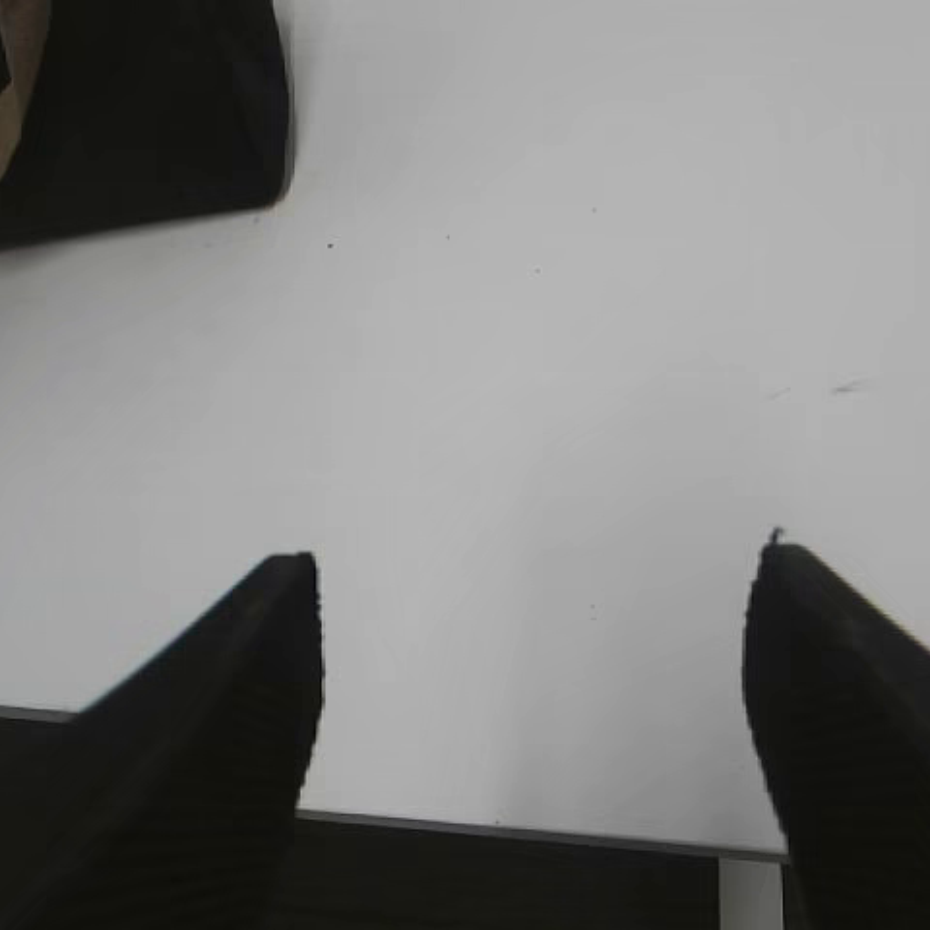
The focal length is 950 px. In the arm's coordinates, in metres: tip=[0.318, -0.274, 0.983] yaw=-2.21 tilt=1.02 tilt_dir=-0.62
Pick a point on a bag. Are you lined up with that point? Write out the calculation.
Bag: pixel (138, 117)
Going straight down, the gripper lands at: (550, 882)
Gap right in the picture ≈ -0.164 m
Gap up in the picture ≈ 0.287 m
Picture right, in the arm's axes = (cos(yaw), sin(yaw)) = (cos(-2.21), sin(-2.21)) = (-0.597, -0.803)
Picture up, in the arm's axes = (-sin(yaw), cos(yaw)) = (0.803, -0.597)
Move = gap right × picture right + gap up × picture up = -0.164 × (-0.597, -0.803) + 0.287 × (0.803, -0.597) = (0.328, -0.040) m
Target = tip + move = (0.318, -0.274) + (0.328, -0.040) = (0.646, -0.314) m
Distance to move = √(0.328² + (-0.040)²) = 0.330 m
Lined up (within 0.02 m)? 0.330 ≥ 0.02, so no
